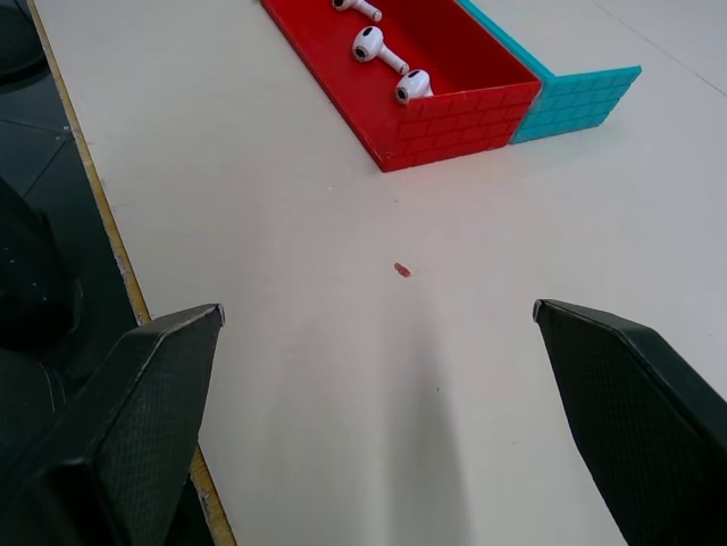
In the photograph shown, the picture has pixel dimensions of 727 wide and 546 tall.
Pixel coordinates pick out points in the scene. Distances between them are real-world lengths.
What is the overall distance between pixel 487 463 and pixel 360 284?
7.9 centimetres

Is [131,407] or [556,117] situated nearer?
[131,407]

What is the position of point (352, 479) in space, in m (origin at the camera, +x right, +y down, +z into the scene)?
(-0.002, 0.064, 0.138)

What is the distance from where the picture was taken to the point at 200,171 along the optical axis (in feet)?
0.673

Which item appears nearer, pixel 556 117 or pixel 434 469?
pixel 434 469

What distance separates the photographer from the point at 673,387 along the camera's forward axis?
0.205ft

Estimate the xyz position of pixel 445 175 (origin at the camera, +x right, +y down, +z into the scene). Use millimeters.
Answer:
(46, -50, 233)

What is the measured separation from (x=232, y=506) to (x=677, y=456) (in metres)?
0.112

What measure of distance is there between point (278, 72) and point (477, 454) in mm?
225

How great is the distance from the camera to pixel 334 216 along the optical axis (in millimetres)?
202

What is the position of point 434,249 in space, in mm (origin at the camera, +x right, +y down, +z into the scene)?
(34, -10, 202)

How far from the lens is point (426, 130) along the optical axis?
0.220 meters

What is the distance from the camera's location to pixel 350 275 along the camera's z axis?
0.603ft

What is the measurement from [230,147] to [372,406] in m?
0.142

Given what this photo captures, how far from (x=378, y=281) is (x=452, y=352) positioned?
4.1 cm

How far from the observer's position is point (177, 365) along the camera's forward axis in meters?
0.077

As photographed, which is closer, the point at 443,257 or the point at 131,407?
the point at 131,407

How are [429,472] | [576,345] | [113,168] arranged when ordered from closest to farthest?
[576,345] → [429,472] → [113,168]

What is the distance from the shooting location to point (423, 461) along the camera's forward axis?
0.474ft

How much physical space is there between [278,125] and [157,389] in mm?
190

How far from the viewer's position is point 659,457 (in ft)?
0.207

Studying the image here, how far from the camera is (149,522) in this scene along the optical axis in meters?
0.065

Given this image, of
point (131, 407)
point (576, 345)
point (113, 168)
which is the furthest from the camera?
point (113, 168)
